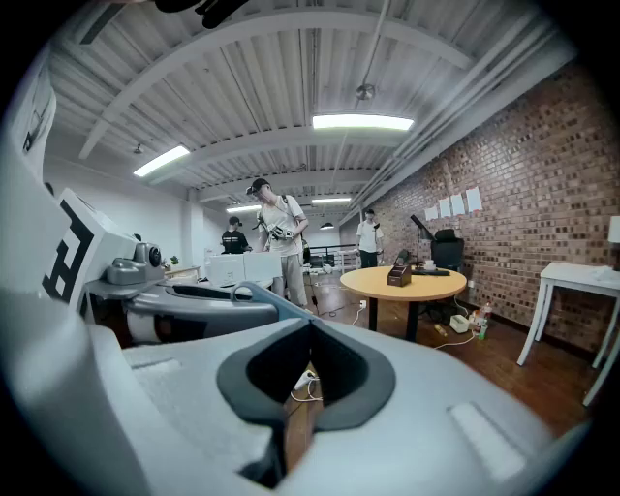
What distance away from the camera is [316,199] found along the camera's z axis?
4336 millimetres

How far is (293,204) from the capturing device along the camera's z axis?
1608mm

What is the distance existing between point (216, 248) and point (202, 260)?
909 millimetres

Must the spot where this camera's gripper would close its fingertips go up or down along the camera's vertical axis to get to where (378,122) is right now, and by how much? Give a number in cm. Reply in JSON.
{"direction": "up", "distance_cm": 149.1}

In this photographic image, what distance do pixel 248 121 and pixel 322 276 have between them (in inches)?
172.33

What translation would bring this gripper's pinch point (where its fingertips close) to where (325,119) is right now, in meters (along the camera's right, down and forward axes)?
(0.151, -1.453, 1.192)

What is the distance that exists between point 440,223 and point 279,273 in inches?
103.39

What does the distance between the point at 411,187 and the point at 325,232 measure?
11.744ft

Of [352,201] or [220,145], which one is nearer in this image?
[220,145]

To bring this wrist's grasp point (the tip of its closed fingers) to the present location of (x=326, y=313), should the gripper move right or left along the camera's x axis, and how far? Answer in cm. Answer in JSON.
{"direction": "right", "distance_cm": 24.4}

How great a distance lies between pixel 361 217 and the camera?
5.327 m

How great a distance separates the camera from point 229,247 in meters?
2.270

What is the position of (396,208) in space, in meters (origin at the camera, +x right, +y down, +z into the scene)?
(2.125, -0.964, 3.300)

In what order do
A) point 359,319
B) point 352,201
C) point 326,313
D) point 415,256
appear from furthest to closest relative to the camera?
point 352,201, point 415,256, point 326,313, point 359,319

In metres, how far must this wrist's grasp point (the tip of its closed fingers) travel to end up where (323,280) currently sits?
4.262

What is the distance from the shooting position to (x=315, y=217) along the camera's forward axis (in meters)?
5.722

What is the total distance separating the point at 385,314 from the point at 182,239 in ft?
16.982

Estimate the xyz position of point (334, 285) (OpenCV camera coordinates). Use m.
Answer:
(0.590, 0.985, 3.673)

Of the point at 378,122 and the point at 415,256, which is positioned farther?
the point at 415,256

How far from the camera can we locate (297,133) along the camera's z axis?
198.1cm

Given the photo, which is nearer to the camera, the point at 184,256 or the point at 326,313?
the point at 326,313

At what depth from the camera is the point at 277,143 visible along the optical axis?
2003mm

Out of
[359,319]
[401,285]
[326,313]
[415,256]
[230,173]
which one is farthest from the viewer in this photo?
[230,173]

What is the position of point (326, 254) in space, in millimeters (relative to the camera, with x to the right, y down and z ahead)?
(563, 266, 5403)

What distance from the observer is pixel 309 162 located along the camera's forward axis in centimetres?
315.6

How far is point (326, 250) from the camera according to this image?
5386mm

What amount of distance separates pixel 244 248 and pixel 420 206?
3377 millimetres
